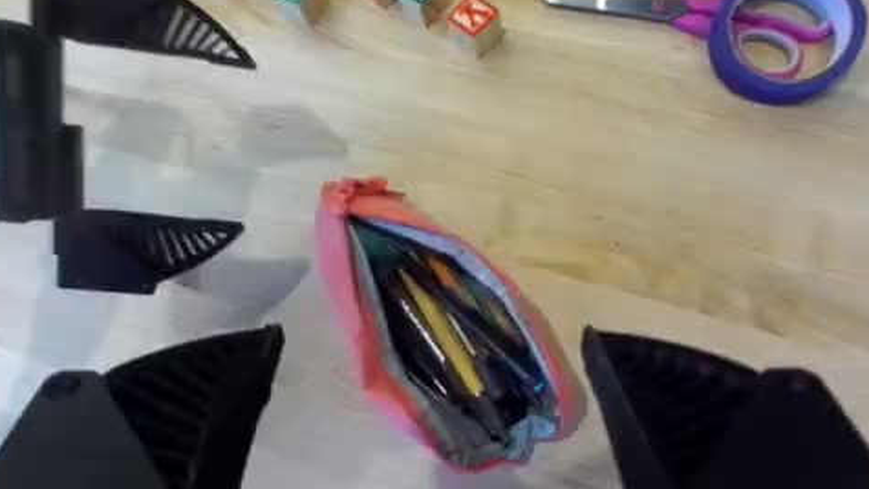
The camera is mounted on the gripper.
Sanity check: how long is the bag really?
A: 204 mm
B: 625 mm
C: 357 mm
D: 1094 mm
A

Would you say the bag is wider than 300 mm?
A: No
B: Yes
A

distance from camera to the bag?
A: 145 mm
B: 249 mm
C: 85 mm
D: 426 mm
D

